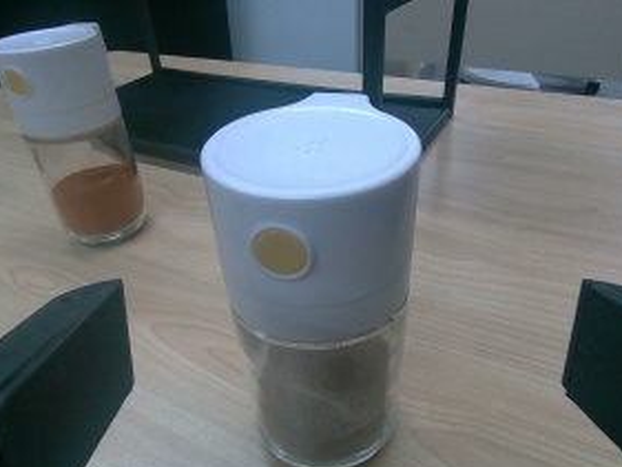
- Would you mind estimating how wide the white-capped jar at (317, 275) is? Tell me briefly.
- Close to 2.1 in.
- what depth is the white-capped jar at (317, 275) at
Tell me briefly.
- About 4.8 in from the camera.
